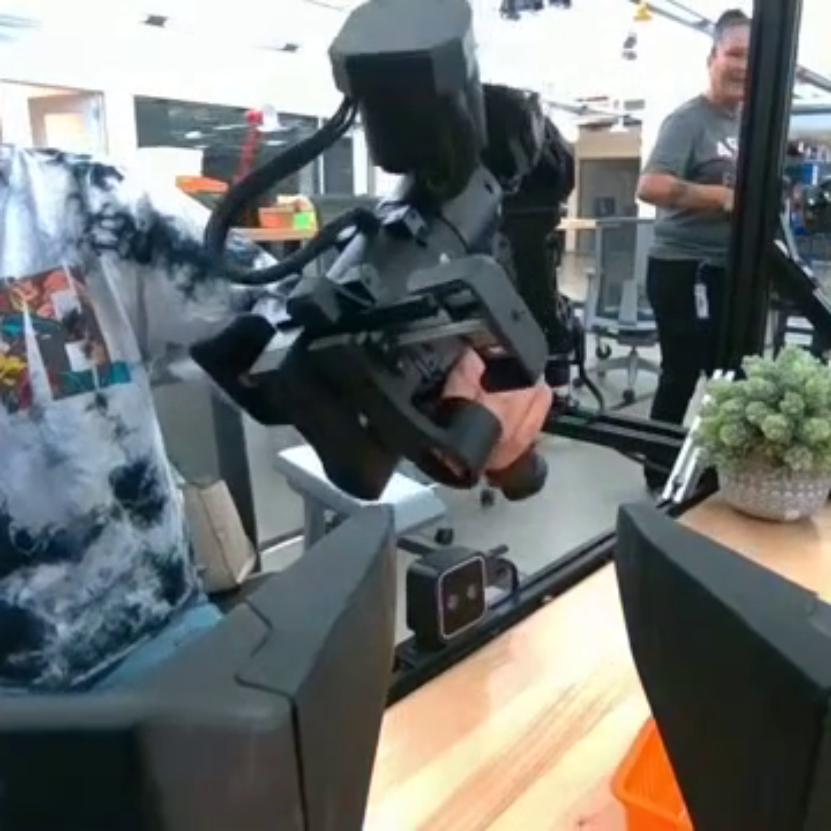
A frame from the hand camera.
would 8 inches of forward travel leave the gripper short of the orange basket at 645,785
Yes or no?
No.

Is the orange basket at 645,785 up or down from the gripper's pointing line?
down

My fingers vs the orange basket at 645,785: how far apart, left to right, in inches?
2.8 right

